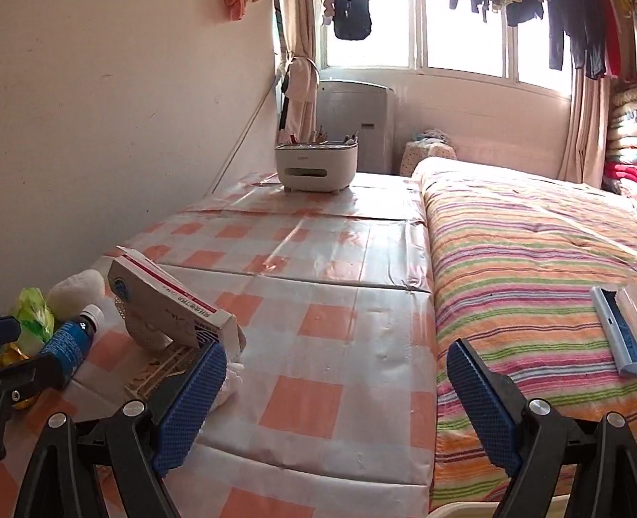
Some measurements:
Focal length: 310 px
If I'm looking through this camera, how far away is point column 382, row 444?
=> approximately 19 cm
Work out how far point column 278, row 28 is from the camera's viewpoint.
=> approximately 130 cm
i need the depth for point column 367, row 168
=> approximately 203 cm
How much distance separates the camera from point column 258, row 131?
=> approximately 138 cm
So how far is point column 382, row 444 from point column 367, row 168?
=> approximately 201 cm
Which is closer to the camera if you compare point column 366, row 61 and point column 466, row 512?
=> point column 466, row 512
